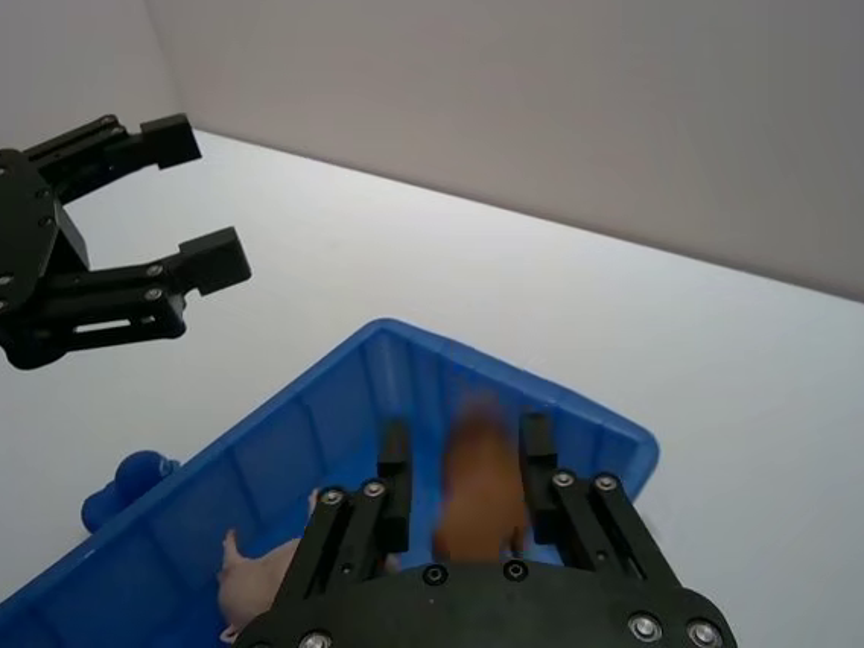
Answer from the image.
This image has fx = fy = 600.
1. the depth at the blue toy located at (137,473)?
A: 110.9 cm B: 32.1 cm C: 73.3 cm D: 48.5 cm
B
